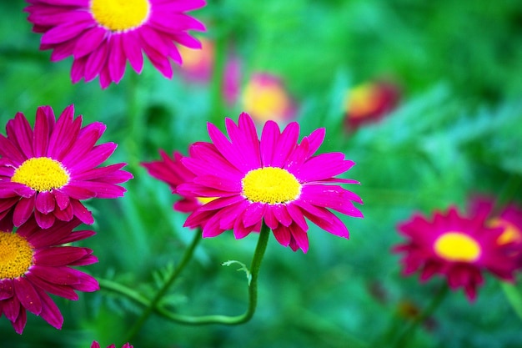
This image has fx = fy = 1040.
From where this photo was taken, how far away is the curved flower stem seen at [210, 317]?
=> Roughly 15.5 inches
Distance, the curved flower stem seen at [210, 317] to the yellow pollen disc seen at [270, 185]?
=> Roughly 2.3 inches
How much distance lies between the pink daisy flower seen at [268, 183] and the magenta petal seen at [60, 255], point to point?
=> Roughly 3.1 inches
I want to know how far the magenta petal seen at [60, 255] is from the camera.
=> Roughly 14.3 inches
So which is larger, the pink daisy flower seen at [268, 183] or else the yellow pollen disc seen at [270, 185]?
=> The pink daisy flower
